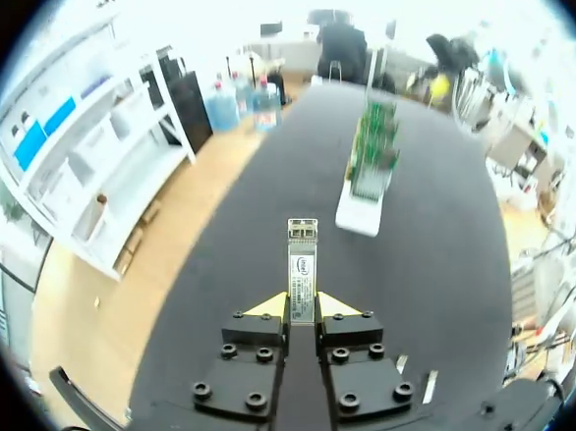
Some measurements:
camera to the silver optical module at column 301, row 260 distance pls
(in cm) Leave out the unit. 11
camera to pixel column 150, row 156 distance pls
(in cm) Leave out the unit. 145
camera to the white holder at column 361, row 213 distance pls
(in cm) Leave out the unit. 36
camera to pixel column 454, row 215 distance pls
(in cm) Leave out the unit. 35
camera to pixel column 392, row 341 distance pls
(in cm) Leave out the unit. 24
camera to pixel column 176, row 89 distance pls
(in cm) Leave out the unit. 118
